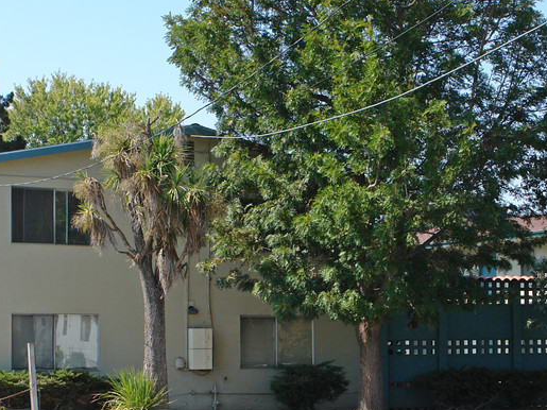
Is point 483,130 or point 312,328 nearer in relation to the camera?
point 483,130

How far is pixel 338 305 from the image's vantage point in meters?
18.8

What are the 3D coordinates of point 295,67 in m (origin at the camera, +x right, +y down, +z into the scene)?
(0.44, -2.65, 20.19)

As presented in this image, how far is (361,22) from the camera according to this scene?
19032mm

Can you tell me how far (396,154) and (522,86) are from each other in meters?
3.83

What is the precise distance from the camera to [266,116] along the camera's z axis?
66.9ft

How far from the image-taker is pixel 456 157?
18138mm

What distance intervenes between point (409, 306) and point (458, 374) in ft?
16.0

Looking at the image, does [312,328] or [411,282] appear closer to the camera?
[411,282]

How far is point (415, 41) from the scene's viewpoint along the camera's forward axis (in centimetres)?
1966

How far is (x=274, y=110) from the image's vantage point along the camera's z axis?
20.3m

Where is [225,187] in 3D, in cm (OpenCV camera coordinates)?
(-94, -35, 2087)

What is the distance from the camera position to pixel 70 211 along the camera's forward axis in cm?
2314

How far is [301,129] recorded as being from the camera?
779 inches

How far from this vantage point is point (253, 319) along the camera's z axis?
24.0 meters

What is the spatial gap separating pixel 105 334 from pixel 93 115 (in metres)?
33.2

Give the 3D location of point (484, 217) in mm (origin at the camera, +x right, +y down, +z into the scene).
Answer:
(3893, 221, 18869)

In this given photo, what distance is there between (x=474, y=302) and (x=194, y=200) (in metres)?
6.27

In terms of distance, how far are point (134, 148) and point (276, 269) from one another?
3499 millimetres

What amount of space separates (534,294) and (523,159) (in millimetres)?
6041

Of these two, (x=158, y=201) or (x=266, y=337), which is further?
(x=266, y=337)
